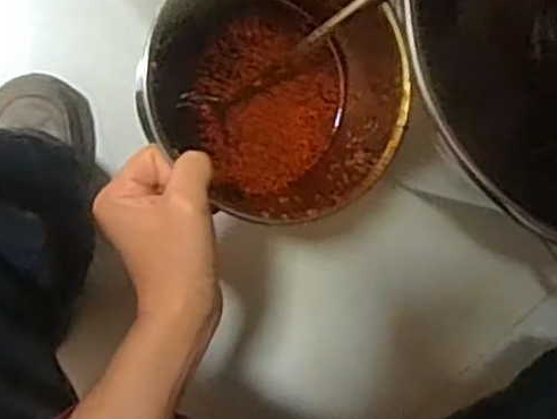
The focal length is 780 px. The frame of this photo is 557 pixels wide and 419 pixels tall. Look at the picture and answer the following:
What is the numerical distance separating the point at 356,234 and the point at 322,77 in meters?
0.253

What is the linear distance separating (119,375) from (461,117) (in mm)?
428

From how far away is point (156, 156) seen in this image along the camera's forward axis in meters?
0.434

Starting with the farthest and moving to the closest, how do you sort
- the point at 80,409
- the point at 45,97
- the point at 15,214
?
the point at 45,97, the point at 80,409, the point at 15,214

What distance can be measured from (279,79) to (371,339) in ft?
1.095

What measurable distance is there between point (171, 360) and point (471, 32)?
0.425m

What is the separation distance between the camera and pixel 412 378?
0.776 m

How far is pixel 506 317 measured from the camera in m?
0.775

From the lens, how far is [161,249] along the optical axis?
407 millimetres

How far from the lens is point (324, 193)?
485 mm

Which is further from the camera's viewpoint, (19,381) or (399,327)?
(399,327)

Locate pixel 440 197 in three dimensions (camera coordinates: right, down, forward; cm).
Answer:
(15.6, -1.2, 75.7)

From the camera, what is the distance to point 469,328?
775 mm

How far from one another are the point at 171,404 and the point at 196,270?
0.235 feet

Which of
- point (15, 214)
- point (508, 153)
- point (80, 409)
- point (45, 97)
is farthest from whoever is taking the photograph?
point (508, 153)

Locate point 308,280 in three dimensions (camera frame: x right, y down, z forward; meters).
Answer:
(0.029, 0.068, 0.759)

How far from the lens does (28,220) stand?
1.159ft

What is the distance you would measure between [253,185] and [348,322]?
10.78 inches

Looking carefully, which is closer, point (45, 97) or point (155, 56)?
point (155, 56)

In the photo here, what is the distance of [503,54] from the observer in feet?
2.255

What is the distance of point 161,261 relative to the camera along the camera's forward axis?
406 millimetres

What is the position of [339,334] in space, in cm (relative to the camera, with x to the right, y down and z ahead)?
(5.9, 12.2, 76.6)
